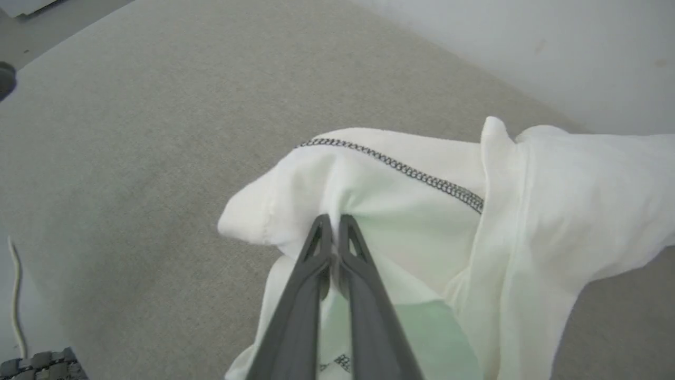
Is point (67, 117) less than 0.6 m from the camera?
Yep.
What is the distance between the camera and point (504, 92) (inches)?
11.1 in, roughly.
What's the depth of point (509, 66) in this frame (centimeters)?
About 38.4 cm.
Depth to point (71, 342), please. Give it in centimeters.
It's roughly 18.4 cm from the lens.
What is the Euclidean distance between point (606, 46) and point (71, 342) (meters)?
approx 0.601 m
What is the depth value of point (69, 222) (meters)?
Depth: 0.215 m.
